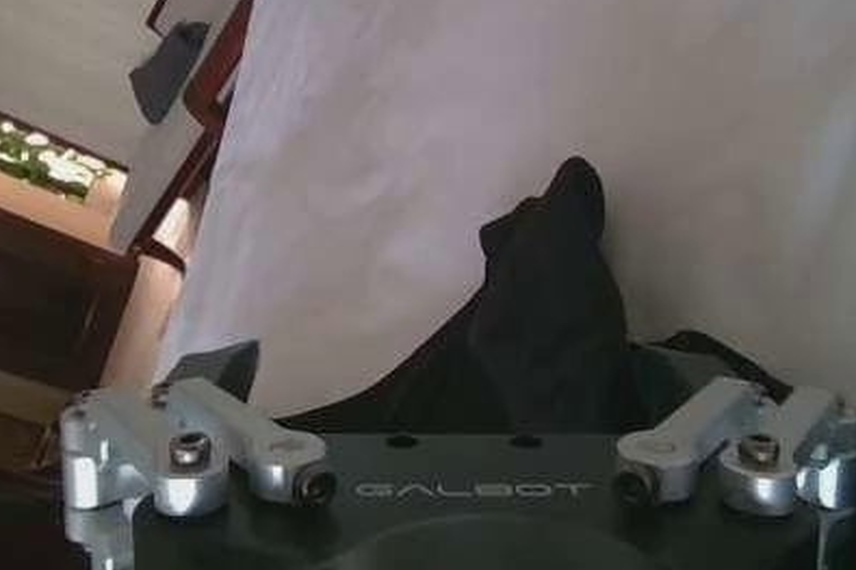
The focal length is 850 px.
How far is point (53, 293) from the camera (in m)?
4.61
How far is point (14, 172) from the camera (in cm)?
455.4
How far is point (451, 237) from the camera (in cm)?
37.2
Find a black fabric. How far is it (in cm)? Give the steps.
Location: (159, 79)
Opposite edges: (141, 107), (189, 22)
Apparent size = √((189 - 141)² + (107 - 22)²) = 98 px
True size ≈ 42.8 cm
Distance = focal length × true size / apparent size = 850 × 42.8 / 98 = 371.2 cm
